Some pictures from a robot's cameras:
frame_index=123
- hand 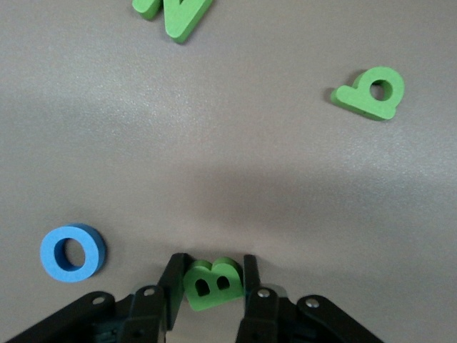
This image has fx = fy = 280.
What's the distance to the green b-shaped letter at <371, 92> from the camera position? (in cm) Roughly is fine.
about 15 cm
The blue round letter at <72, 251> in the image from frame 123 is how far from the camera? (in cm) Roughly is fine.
about 16 cm
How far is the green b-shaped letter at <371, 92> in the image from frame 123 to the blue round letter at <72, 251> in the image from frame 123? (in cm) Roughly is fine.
about 19 cm
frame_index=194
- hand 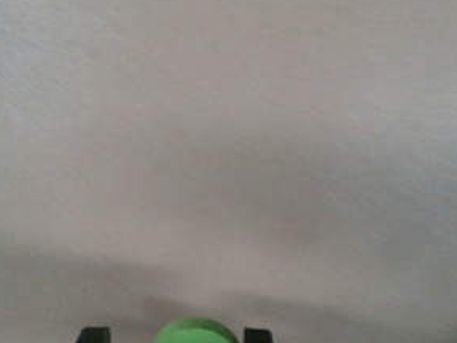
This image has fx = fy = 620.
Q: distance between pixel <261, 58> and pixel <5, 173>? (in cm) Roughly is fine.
about 9 cm
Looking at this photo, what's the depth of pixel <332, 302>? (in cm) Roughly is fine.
about 20 cm
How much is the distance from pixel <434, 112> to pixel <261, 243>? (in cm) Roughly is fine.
about 7 cm
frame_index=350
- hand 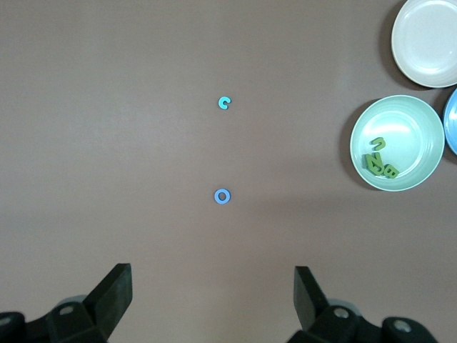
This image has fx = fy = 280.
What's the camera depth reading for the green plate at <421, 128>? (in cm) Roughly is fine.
about 58 cm
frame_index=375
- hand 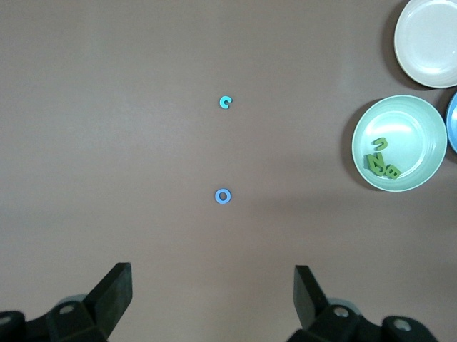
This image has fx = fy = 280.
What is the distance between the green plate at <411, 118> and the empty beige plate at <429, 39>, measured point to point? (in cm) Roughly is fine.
about 16 cm
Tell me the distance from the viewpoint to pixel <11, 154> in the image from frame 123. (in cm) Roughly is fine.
about 15 cm
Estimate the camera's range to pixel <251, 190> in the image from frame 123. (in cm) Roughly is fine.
about 15 cm
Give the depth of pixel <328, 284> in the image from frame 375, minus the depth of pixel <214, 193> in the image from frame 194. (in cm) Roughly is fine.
43 cm
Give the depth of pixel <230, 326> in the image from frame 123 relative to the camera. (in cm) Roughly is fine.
about 16 cm
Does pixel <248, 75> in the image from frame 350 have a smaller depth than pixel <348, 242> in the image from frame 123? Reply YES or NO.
NO
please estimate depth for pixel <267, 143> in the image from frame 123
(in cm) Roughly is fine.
about 15 cm
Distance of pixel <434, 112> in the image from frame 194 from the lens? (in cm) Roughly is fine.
about 20 cm
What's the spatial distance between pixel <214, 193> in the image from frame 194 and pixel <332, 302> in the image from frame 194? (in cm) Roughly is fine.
about 5 cm
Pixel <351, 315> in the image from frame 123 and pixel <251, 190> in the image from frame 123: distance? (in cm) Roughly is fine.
about 9 cm
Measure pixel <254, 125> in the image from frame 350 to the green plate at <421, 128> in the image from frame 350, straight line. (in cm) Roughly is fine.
about 35 cm
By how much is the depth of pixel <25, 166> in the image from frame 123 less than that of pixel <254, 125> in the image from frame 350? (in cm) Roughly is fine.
43 cm
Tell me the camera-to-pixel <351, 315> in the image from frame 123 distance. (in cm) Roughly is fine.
about 16 cm
